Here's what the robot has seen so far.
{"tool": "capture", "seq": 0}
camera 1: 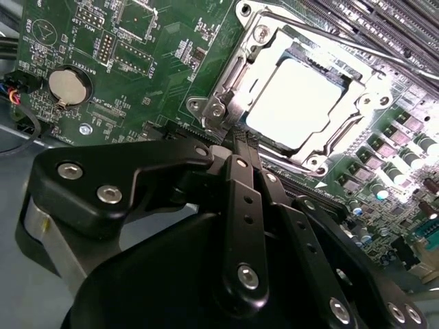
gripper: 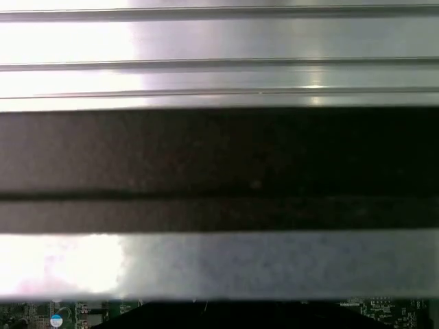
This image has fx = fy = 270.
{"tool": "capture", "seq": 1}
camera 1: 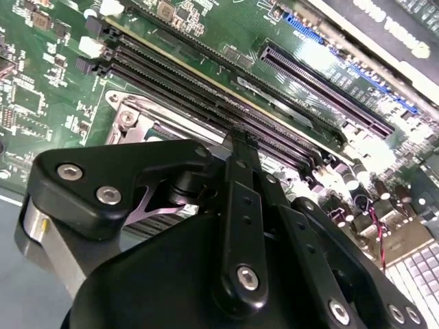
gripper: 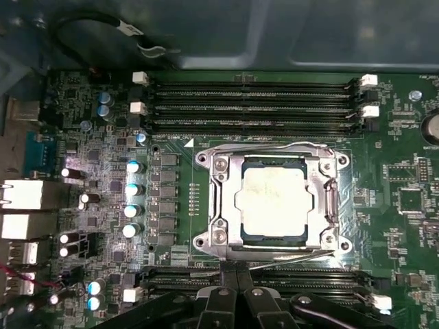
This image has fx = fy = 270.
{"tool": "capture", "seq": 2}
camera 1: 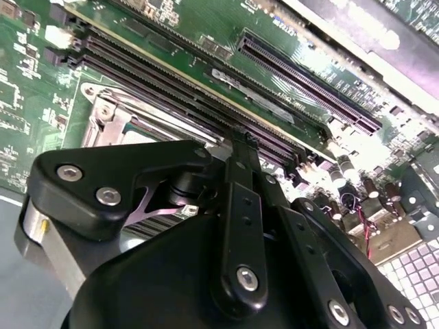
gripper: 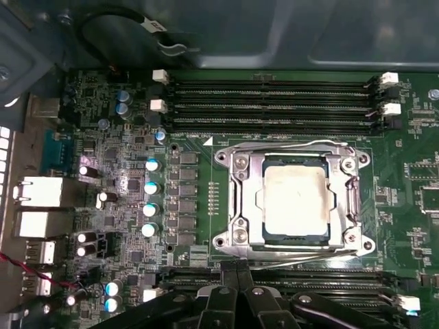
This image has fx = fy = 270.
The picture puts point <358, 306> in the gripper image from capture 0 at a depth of seventeen centimetres.
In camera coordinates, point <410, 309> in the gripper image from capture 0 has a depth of seventeen centimetres.
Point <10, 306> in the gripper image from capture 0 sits seventeen centimetres from the camera.
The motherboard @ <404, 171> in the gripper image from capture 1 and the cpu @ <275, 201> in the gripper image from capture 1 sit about nine centimetres from each other.
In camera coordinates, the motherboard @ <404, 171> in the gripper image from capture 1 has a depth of eighteen centimetres.
